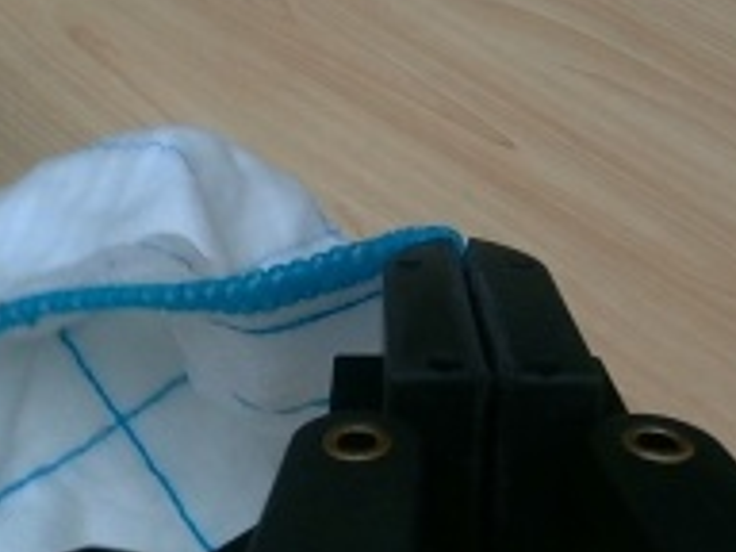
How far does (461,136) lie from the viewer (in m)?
0.267

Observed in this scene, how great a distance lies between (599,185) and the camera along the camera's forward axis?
0.260 m

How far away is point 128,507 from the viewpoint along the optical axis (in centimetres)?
18.2

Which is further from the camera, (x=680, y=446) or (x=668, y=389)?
(x=668, y=389)

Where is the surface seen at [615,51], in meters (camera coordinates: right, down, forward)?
(0.089, -0.081, 0.300)

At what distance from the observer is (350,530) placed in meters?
0.062

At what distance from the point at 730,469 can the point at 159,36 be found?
0.256 m

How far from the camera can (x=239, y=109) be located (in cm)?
26.5

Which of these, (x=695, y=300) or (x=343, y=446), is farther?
(x=695, y=300)

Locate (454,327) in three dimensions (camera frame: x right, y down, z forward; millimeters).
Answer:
(9, 6, 89)

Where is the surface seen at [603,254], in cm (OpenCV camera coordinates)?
(6.9, -0.6, 24.3)

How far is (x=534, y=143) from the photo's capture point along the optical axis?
269 mm

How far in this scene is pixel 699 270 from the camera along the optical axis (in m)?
0.243

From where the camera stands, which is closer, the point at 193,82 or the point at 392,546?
the point at 392,546

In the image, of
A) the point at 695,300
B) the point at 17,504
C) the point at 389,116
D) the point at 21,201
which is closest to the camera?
the point at 17,504

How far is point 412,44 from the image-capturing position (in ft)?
0.959

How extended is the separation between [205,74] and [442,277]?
0.190 meters

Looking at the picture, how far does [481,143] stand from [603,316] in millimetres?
70

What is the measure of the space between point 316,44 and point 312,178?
0.206 feet

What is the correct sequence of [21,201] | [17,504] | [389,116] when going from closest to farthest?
[17,504]
[21,201]
[389,116]

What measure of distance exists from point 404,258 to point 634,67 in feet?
0.696

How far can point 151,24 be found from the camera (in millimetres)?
286

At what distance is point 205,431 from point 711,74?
22.0 cm
